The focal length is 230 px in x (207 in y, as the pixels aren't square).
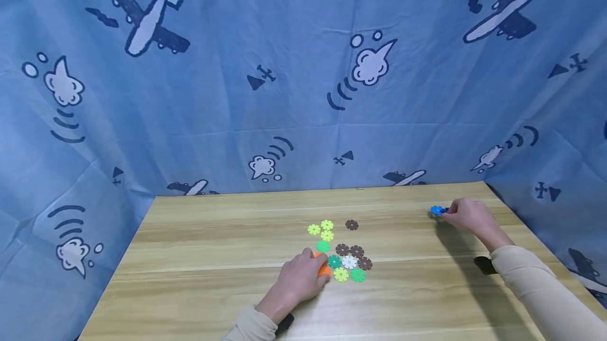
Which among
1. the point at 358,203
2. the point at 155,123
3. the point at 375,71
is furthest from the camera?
the point at 358,203

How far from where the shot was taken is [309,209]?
2.099 feet

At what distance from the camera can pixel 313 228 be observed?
58.7cm

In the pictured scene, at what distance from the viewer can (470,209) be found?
1.552 feet

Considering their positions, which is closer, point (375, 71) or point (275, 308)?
point (275, 308)

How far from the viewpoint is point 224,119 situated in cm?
52.9

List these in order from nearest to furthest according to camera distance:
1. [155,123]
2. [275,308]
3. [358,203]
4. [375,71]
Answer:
[275,308]
[375,71]
[155,123]
[358,203]

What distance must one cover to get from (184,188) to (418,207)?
2.189 ft

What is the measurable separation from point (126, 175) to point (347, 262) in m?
0.628

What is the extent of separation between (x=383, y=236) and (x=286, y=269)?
276 millimetres

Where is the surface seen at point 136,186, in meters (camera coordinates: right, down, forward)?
(-0.461, 0.052, 0.662)

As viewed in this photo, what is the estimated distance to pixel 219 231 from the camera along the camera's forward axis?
0.590m

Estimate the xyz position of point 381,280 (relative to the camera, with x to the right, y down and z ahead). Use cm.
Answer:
(18.8, 26.1, 48.5)

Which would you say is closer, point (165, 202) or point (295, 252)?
point (295, 252)

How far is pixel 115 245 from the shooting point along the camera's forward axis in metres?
0.556

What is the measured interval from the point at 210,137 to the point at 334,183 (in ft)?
1.224

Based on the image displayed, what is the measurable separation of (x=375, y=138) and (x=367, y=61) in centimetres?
20.6

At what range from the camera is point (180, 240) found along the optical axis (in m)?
0.572

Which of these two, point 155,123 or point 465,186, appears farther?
point 465,186

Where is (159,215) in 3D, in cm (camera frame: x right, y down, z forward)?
(-38.1, 14.0, 63.8)

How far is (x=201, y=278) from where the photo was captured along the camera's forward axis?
0.499 meters

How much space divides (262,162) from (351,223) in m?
0.297

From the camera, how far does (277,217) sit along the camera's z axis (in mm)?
623
